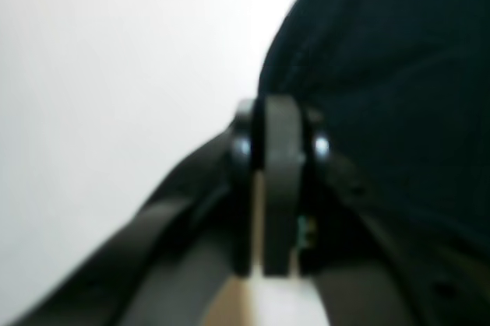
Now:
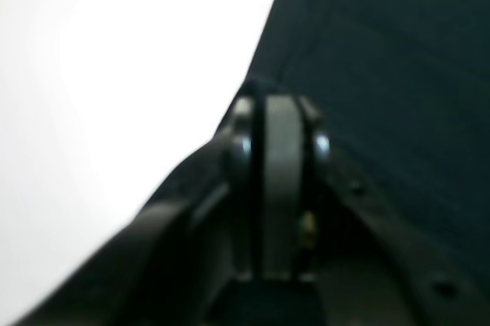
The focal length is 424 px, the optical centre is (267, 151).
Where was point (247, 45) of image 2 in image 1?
out of view
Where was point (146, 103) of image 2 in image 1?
out of view
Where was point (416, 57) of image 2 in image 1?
out of view
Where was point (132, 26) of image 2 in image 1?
out of view
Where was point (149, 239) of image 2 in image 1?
on the gripper
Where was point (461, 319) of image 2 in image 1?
on the gripper
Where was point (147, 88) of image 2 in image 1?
out of view
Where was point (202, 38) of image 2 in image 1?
out of view
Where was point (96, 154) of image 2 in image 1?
out of view
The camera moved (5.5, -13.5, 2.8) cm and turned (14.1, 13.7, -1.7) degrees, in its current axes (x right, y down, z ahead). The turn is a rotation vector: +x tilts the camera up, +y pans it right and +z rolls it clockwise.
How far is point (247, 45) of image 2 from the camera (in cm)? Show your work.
Match in image 1: out of view, so can't triangulate
Depth ~ 27.3 cm
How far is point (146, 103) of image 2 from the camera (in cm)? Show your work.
Match in image 1: out of view, so can't triangulate
Depth ~ 24.2 cm
